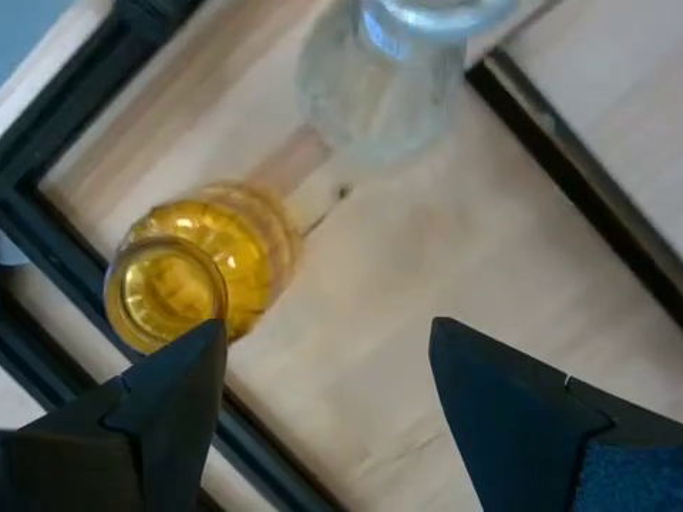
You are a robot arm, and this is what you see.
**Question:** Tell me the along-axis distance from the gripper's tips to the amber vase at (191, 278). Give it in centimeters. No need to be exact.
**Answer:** 3 cm

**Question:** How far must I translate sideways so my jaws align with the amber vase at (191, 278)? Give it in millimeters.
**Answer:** 40 mm left

